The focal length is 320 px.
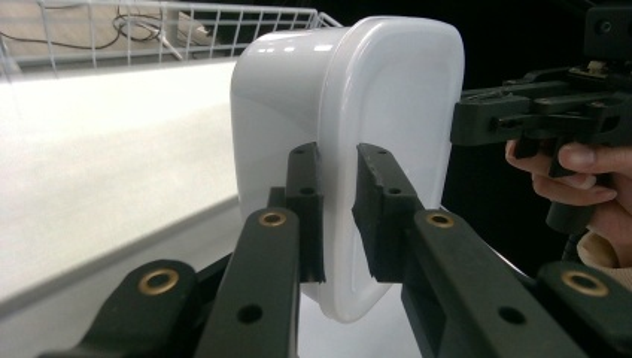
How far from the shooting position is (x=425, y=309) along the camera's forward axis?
0.070m

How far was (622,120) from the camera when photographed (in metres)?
0.168

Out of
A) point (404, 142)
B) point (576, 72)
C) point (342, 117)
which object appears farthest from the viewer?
point (576, 72)

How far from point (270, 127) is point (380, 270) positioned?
0.087m

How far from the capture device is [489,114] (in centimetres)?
19.0

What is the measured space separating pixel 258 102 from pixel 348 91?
0.054 metres

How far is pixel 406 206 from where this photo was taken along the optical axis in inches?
3.12

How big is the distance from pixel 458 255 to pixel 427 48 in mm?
126

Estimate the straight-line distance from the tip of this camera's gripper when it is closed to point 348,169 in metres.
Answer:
0.013

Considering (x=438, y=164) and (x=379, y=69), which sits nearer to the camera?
(x=379, y=69)

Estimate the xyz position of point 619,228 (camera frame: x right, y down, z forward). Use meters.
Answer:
(0.212, 0.035, 0.223)

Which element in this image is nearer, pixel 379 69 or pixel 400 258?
pixel 400 258

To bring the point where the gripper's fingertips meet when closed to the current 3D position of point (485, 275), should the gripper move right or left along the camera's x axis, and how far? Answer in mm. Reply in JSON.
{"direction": "right", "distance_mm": 19}

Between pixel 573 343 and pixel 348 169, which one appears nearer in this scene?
pixel 573 343

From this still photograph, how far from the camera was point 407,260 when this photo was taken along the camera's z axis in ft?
0.262

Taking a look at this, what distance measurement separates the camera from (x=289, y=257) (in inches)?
2.40

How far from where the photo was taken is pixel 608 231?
0.228 metres

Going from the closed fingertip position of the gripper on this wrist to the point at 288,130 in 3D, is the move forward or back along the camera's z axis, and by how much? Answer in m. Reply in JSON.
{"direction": "forward", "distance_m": 0.026}

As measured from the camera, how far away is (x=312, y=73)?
0.125m

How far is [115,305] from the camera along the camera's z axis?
5.2 centimetres

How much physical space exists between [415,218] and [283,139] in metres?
0.082

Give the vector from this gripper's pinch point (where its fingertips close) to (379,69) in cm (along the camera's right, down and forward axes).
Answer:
(1.5, -5.1, 1.7)

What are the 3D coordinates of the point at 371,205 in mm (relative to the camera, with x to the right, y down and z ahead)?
(15, 7, 87)

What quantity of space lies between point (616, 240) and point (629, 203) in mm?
34

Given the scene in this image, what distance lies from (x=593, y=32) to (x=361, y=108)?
18.2cm

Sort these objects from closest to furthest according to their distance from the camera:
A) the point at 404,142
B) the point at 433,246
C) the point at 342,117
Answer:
the point at 433,246 → the point at 342,117 → the point at 404,142

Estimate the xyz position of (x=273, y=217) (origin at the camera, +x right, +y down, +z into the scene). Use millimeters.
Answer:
(-10, 9, 75)
